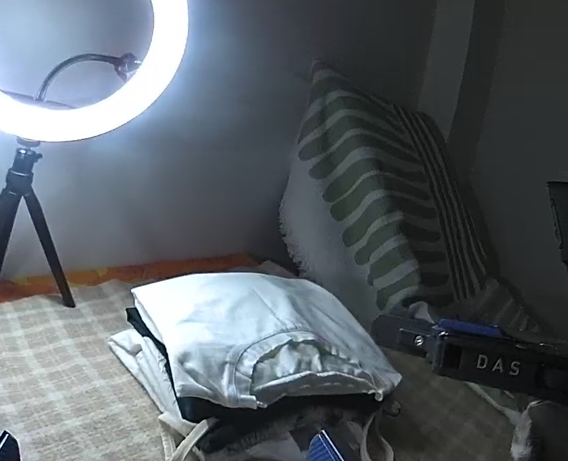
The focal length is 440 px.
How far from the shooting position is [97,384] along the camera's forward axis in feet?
1.215

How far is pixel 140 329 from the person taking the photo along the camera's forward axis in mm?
416

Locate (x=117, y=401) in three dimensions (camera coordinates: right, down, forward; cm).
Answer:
(-14.8, 15.4, 35.5)

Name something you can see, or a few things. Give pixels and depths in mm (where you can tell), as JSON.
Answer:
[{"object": "ring light", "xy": [64, 25]}, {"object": "striped pillow", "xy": [378, 199], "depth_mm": 741}]

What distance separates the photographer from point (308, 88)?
2.590 ft

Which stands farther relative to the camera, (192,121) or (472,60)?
(472,60)

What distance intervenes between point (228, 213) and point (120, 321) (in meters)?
0.317

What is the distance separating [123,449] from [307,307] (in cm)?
23.1

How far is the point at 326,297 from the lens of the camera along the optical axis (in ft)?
1.646

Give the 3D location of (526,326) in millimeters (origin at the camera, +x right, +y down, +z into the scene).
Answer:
(605, 192, 944)

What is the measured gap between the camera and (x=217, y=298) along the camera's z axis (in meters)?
0.415

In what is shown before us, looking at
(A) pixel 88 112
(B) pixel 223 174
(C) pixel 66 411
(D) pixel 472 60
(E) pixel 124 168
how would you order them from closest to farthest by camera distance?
(C) pixel 66 411
(A) pixel 88 112
(E) pixel 124 168
(B) pixel 223 174
(D) pixel 472 60

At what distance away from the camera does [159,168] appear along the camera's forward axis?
614 millimetres

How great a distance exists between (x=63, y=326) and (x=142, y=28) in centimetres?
35.0

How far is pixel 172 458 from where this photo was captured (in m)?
0.291

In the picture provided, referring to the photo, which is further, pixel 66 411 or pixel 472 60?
pixel 472 60

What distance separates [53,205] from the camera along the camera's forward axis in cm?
50.3

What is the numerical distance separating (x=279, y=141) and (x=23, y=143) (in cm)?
46.6
